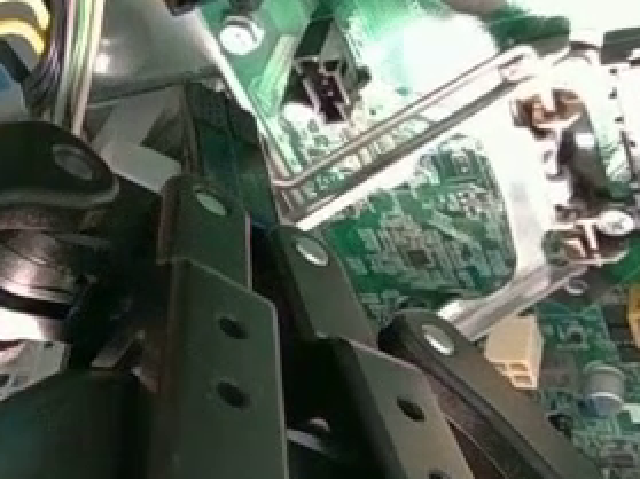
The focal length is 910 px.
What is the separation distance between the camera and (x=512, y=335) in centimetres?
20.9

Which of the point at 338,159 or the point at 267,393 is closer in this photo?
the point at 267,393

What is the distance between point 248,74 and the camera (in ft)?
0.583

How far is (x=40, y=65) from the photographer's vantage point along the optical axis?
161 mm

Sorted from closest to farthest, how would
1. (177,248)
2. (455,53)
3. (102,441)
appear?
(102,441) → (177,248) → (455,53)

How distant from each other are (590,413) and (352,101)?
10.9 cm

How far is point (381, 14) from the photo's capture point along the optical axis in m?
0.161

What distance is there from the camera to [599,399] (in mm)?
212

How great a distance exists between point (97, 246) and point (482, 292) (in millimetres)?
117

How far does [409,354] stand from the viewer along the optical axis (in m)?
0.123

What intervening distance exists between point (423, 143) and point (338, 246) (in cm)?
4.2

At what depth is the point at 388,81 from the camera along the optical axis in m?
0.172

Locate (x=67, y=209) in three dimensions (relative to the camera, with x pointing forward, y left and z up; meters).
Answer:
(0.104, 0.030, 0.003)

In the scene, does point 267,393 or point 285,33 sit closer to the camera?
point 267,393

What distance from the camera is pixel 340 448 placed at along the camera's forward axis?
9.7 centimetres

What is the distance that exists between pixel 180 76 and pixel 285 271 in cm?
8.5

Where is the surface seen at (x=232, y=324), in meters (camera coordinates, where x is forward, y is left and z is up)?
(0.095, 0.009, -0.009)

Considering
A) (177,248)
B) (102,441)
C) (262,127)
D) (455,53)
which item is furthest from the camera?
(262,127)

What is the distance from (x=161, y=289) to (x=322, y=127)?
0.091 meters

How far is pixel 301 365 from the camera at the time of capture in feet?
0.361

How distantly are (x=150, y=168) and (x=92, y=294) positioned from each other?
0.086 feet

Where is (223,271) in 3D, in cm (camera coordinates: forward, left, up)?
(10.9, 1.2, -0.4)

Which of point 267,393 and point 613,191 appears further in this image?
point 613,191
